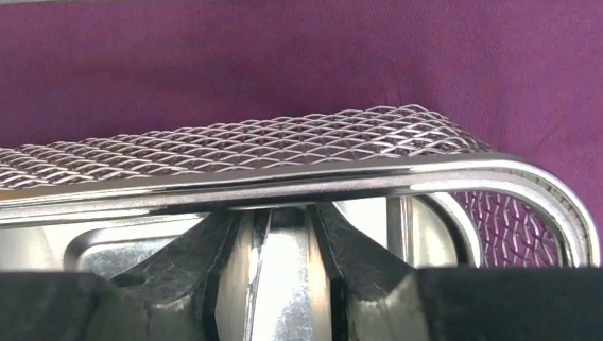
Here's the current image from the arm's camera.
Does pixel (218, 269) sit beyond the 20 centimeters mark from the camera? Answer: no
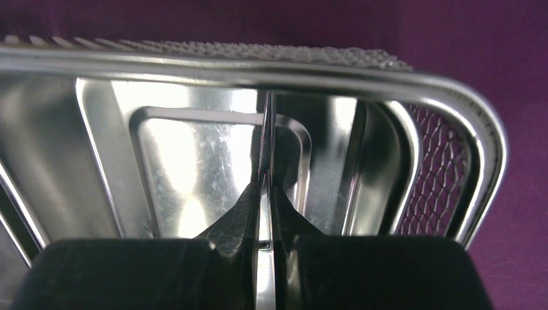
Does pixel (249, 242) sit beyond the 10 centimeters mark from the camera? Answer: no
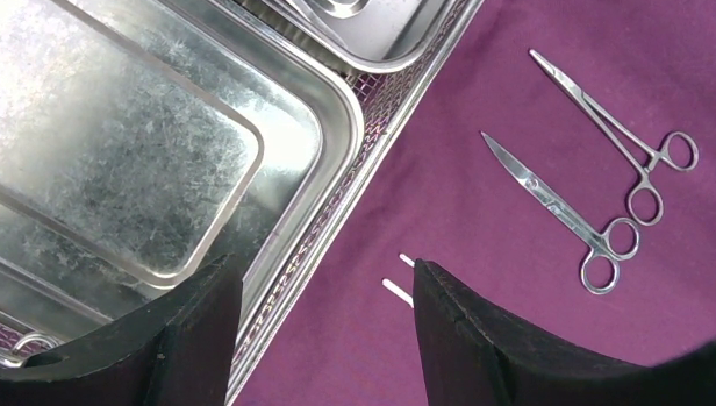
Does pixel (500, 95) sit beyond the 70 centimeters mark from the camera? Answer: no
